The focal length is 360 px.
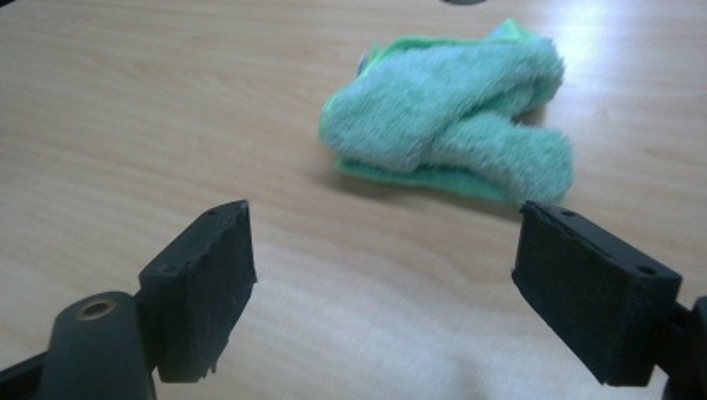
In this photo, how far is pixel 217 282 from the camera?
7.6 centimetres

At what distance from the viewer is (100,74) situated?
0.313 m

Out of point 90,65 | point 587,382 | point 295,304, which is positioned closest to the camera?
point 587,382

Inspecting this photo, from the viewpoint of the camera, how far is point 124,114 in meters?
0.269

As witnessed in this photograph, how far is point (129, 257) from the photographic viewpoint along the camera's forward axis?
184 millimetres

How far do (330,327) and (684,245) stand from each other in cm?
15.8

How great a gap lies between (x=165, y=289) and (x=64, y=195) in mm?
212

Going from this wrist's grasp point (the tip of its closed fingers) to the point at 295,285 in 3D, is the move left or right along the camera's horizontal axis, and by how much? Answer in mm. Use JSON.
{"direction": "left", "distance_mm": 35}

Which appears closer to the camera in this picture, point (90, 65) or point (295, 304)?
point (295, 304)

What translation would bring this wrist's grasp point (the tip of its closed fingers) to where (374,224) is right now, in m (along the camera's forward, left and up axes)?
(0.070, -0.002, -0.006)

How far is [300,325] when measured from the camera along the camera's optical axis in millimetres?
153

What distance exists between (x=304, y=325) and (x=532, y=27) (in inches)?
11.30

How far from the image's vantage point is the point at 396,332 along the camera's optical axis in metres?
0.147

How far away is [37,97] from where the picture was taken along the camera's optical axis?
0.299 meters

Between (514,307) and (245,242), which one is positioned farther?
(514,307)

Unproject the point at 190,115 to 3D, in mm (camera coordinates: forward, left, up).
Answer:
(259, 116, 60)

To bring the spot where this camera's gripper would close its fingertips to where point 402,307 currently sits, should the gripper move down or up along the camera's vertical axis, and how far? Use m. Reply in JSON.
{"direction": "down", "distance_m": 0.039}

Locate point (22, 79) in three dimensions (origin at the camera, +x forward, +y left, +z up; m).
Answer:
(0.322, 0.295, 0.108)

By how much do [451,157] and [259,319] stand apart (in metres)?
0.113

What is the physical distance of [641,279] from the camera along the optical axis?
0.062 m

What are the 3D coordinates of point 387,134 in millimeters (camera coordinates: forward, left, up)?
(170, -16, 31)

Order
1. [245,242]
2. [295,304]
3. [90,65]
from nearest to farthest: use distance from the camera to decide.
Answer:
[245,242] < [295,304] < [90,65]

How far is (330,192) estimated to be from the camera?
198 mm

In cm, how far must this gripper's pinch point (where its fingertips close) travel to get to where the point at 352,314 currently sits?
5.9

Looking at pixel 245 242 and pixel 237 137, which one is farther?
pixel 237 137

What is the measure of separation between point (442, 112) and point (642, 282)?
11.8 centimetres

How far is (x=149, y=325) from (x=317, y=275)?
10.5 centimetres
